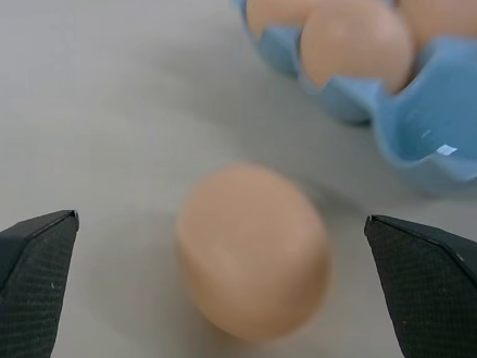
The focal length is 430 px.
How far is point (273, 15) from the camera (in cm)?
19.0
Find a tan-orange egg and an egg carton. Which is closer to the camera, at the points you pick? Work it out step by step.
Tan-orange egg: at (252, 239), depth ≈ 10.6 cm
Egg carton: at (443, 133), depth ≈ 15.7 cm
Depths: 10.6 < 15.7
Closer: tan-orange egg
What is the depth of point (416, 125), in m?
0.157
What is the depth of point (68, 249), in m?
0.098
